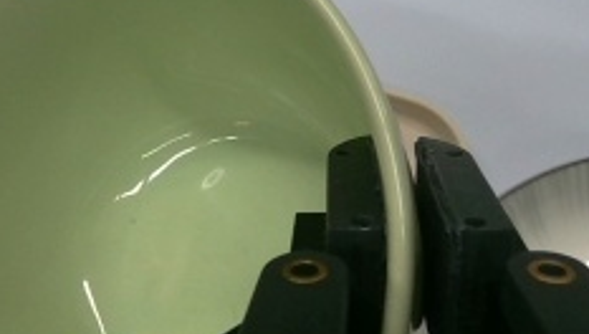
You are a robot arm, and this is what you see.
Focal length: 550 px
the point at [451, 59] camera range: 24.1 cm
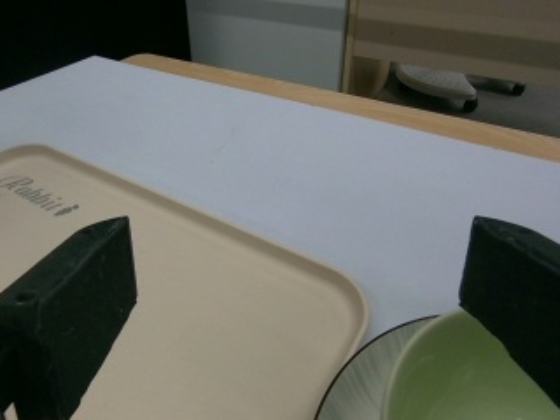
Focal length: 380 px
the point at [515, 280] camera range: 8.2 cm
